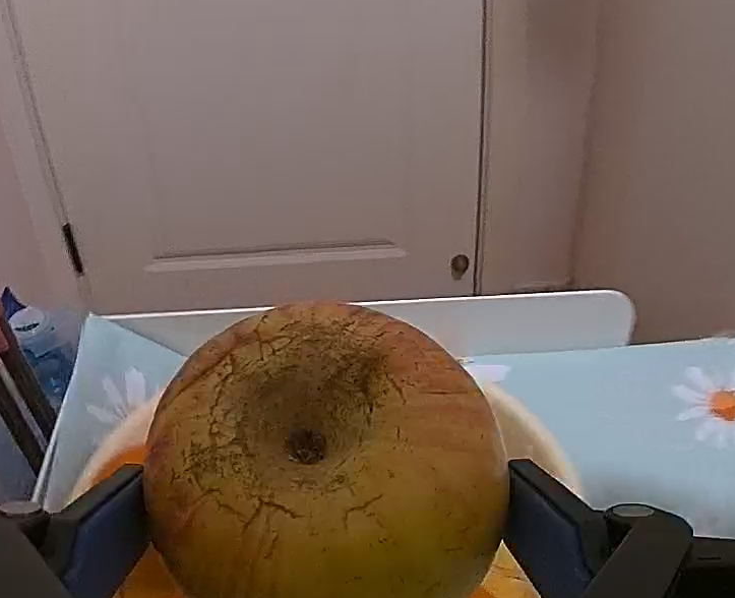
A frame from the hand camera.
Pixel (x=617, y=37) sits 1074 millimeters from the camera.
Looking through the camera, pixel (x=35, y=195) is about 1272 millimeters away.
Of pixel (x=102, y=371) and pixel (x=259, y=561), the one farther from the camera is pixel (x=102, y=371).
